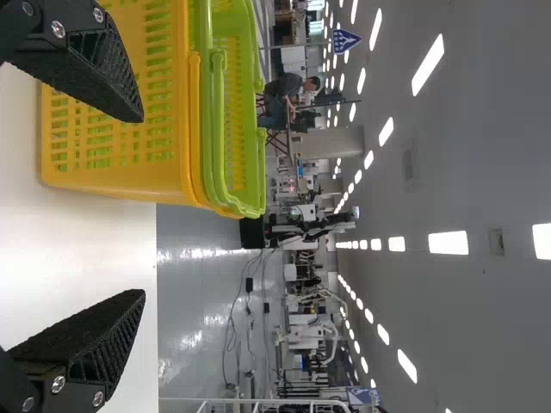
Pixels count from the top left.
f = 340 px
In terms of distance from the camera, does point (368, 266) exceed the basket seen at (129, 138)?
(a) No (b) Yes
b
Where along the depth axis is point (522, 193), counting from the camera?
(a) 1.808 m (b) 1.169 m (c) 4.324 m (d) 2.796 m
d
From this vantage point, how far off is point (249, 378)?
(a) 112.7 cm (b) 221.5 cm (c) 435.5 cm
c
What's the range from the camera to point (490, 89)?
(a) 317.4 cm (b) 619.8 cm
a
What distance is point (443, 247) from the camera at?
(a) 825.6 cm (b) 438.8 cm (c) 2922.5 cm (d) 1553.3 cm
b
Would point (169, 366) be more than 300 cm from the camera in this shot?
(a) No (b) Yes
a
